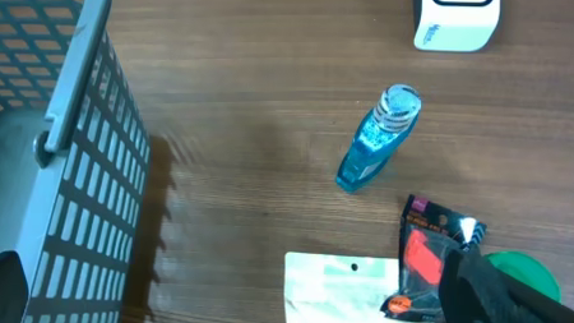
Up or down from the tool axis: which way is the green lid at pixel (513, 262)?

down

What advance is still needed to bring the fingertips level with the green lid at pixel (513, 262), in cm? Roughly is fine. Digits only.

20

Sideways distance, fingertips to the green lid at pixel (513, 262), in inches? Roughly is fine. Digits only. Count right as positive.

9

